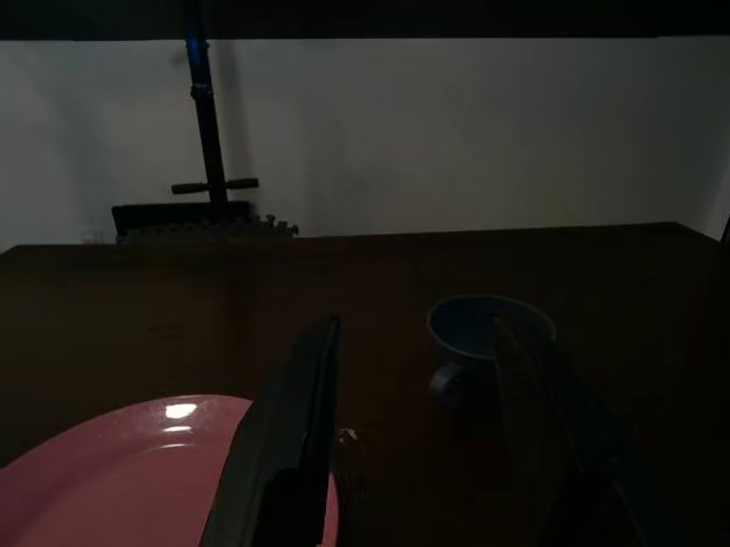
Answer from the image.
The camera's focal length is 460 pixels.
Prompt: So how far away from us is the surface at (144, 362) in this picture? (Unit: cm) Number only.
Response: 37.9

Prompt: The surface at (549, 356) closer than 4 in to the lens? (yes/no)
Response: yes

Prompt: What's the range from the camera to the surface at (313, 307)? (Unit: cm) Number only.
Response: 46.3

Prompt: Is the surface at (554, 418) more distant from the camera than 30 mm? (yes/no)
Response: yes

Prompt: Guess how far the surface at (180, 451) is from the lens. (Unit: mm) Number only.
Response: 274

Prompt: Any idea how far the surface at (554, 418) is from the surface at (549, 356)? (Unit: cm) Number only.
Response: 1.5

